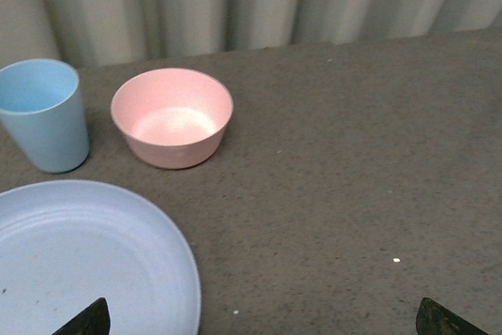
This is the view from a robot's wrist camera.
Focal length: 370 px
To protect a centred gripper from the cup, on which side should a bumper pad go, left or right? Return JSON. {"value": "left"}
In the camera image, if the gripper moves a little to the right, is it moving toward or away from the cup? Return JSON. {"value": "away from"}
